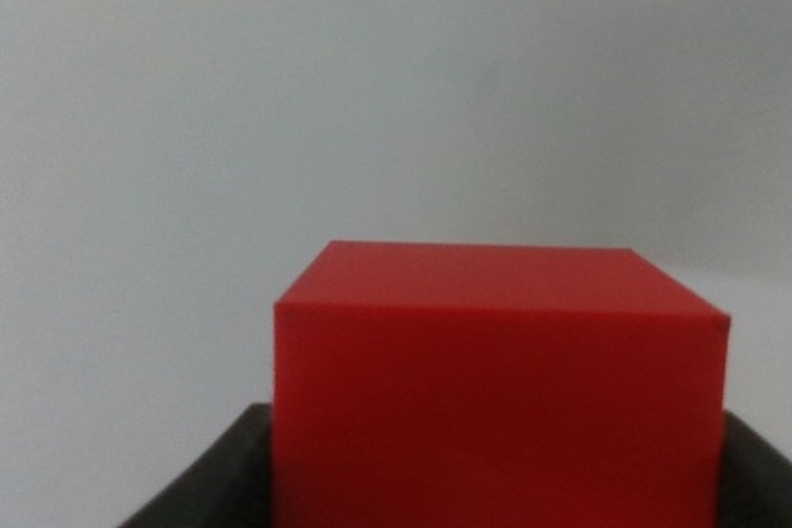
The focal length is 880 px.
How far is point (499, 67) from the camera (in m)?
0.19
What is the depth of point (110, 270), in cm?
19.4
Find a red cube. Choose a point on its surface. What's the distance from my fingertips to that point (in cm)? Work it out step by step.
Where the fingertips would meet: at (475, 479), depth ≈ 11.9 cm
Red cube: at (501, 382), depth ≈ 9.6 cm
Forward = object depth - fingertip depth = 9.6 - 11.9 = -2.3 cm
Right of the fingertips ≈ 0.1 cm
Down from the fingertips ≈ -1.7 cm
Distance = √(forward² + right² + down²) = √((-2.3)² + 0.1² + (-1.7)²) = 2.9 cm
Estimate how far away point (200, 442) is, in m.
0.20
